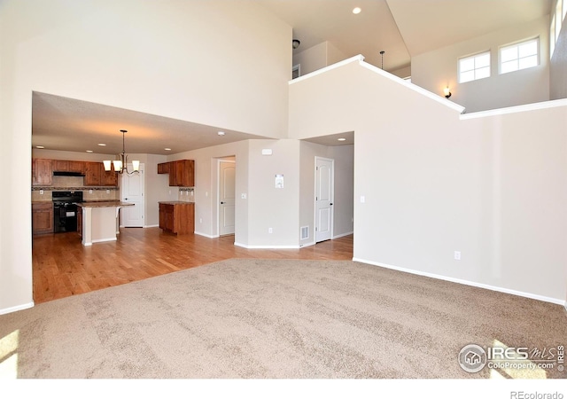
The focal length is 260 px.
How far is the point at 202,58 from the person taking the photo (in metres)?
4.28

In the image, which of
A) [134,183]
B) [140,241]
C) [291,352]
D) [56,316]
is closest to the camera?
[291,352]

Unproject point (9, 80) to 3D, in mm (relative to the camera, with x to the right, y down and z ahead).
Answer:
(-2848, -1238, 2664)

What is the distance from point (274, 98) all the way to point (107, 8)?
3028mm

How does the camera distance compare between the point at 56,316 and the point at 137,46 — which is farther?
the point at 137,46

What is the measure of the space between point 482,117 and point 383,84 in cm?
156

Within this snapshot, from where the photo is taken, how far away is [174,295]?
10.4 ft

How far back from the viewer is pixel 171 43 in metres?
3.89

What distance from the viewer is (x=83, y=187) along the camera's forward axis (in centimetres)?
812

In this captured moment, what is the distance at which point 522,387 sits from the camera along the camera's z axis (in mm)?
1731

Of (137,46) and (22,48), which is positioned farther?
(137,46)

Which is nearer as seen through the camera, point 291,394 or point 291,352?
point 291,394

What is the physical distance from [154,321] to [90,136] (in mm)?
4857

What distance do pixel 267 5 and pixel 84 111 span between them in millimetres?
4098

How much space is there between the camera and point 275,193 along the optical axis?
5805 millimetres

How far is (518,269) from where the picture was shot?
328 cm

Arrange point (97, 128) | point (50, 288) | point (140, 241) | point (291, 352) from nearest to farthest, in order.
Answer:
point (291, 352)
point (50, 288)
point (97, 128)
point (140, 241)

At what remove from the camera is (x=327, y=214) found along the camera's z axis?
21.9 feet

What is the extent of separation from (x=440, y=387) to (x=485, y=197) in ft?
9.09

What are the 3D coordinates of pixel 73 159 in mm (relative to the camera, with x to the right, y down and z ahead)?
(-6499, -1245, 7922)

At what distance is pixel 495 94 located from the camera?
555cm

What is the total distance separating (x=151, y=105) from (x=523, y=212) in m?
5.21

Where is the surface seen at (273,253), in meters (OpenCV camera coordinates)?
(-0.21, 1.12, 5.36)
